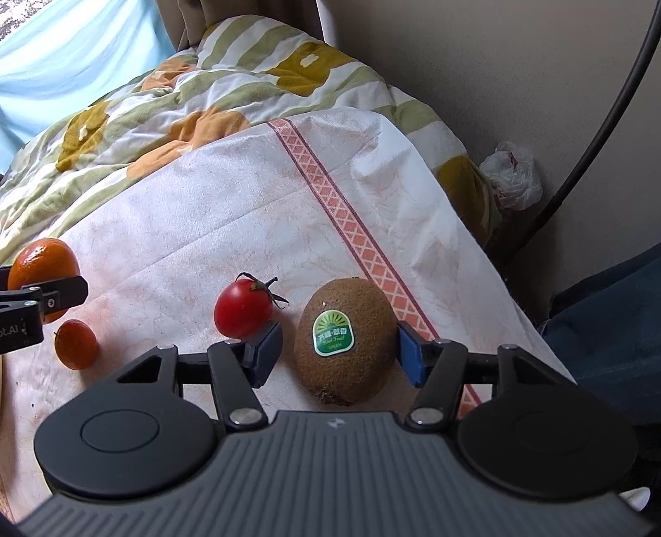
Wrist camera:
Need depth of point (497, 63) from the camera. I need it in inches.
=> 19.3 inches.
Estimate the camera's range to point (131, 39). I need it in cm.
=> 85.7 centimetres.
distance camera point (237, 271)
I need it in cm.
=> 19.6 centimetres.
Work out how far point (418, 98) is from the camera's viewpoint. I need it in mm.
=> 813 millimetres.
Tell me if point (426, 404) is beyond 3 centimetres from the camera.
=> Yep.
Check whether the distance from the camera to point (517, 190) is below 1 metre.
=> Yep.
